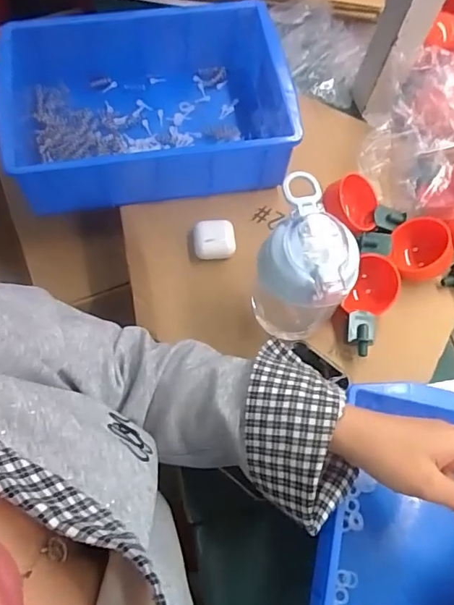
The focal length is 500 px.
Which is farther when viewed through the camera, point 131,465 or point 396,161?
point 396,161

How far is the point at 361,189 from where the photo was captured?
54.9 centimetres

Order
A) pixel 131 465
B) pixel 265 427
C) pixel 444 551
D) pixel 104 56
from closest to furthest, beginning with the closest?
pixel 131 465 → pixel 265 427 → pixel 444 551 → pixel 104 56

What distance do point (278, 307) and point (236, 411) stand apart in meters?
0.167

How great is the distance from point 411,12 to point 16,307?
47.3 centimetres

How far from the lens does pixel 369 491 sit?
0.448 m

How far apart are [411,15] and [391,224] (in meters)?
0.207

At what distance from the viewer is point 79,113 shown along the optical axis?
23.44 inches

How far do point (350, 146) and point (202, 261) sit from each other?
10.07 inches

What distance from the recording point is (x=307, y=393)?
374mm

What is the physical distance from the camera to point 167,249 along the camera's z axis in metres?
0.547

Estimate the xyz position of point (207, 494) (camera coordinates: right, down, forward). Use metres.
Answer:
(-0.018, 0.173, 0.446)

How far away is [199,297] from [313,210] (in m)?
0.167

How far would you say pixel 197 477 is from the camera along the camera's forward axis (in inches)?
17.65

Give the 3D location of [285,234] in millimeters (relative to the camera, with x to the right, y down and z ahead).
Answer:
(47, -54, 405)

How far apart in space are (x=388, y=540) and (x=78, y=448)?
309 mm

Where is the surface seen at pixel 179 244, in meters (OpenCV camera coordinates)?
(-0.052, -0.062, 0.548)

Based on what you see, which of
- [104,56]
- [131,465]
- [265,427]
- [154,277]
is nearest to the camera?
[131,465]

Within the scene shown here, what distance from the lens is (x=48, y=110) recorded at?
0.597 m

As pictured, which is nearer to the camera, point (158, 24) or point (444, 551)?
point (444, 551)

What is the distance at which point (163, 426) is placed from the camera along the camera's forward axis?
0.412 m

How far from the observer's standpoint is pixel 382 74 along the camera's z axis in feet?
1.881

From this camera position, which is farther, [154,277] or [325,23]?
[325,23]
